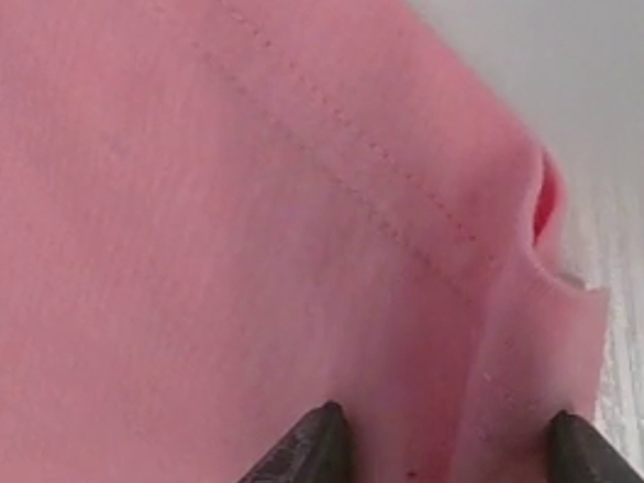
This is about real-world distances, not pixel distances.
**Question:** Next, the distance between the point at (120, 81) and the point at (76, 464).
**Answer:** Just about 2.1 inches.

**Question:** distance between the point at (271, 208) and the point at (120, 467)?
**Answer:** Somewhere around 1.7 inches.

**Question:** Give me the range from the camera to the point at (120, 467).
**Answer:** 5.9 inches.

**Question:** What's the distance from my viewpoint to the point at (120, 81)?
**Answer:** That's 5.8 inches.

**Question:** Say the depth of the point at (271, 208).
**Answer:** Depth: 5.8 inches.

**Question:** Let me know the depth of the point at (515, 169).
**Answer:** The camera is 5.7 inches from the point at (515, 169).

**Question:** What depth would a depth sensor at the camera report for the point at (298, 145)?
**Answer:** The point at (298, 145) sits about 5.7 inches away.

